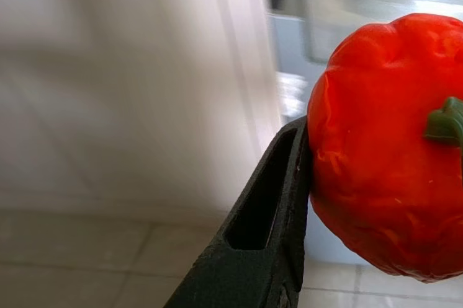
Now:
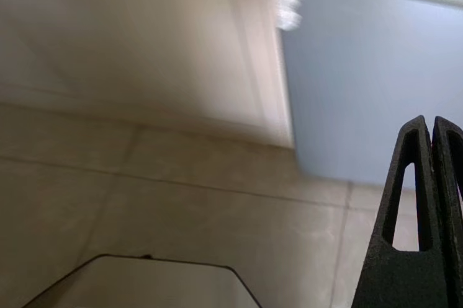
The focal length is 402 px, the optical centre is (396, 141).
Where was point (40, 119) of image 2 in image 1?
[58, 223]
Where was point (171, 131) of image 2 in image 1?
[183, 226]
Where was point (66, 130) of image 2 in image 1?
[82, 232]
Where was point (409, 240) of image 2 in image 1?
out of view
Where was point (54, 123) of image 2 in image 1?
[72, 226]
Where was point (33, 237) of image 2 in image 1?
out of view
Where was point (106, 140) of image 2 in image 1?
[119, 240]
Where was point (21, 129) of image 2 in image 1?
[39, 235]
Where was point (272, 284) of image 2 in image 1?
out of view
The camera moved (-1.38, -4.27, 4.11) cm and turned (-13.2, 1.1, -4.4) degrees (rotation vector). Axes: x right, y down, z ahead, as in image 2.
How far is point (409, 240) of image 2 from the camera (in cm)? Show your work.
In image 1: out of view, so can't triangulate
Depth by eye: about 106.3 cm
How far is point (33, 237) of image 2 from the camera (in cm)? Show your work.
In image 1: out of view, so can't triangulate
Depth by eye: about 98.4 cm
